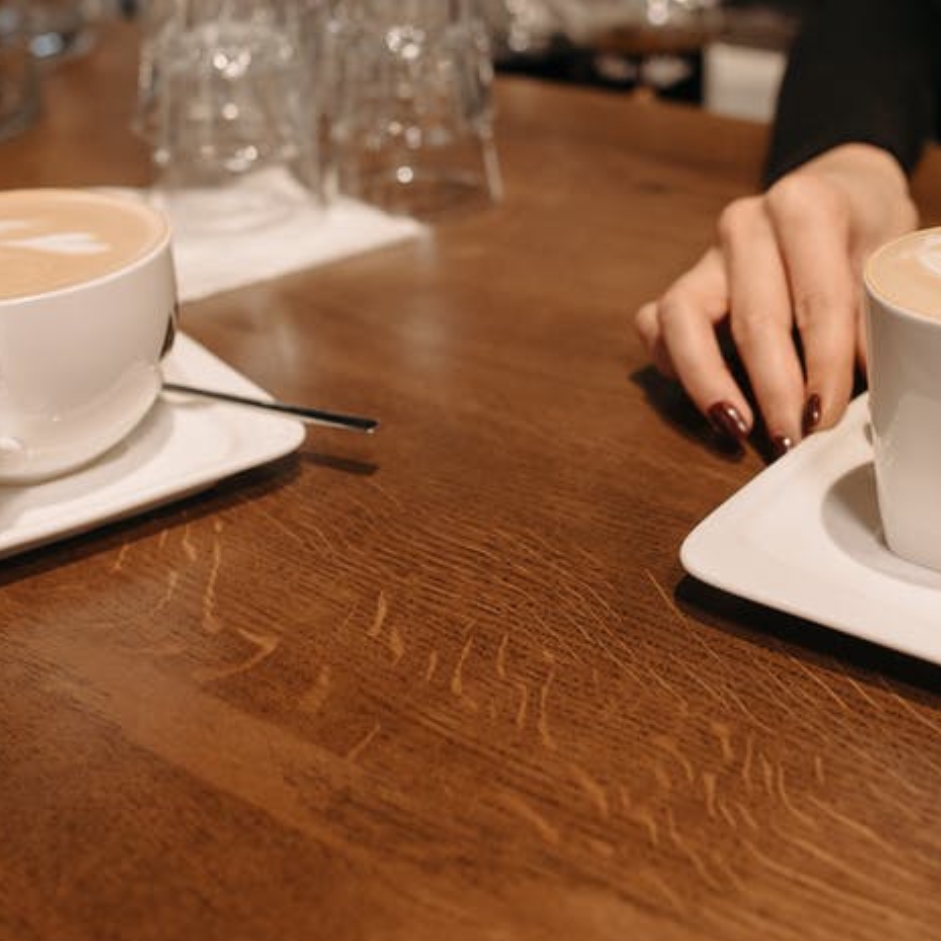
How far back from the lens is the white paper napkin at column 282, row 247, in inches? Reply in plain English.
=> The depth of the white paper napkin at column 282, row 247 is 30.2 inches.
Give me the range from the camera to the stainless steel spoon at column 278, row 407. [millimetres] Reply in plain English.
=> The distance from the camera to the stainless steel spoon at column 278, row 407 is 580 millimetres.
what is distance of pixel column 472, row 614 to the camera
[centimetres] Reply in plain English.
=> In this image, the depth of pixel column 472, row 614 is roughly 50.0 centimetres.
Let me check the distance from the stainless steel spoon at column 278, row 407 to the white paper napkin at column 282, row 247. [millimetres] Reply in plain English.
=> As the crow flies, the stainless steel spoon at column 278, row 407 to the white paper napkin at column 282, row 247 is 199 millimetres.
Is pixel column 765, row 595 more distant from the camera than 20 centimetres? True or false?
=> True.
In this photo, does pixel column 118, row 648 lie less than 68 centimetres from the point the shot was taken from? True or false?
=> True.
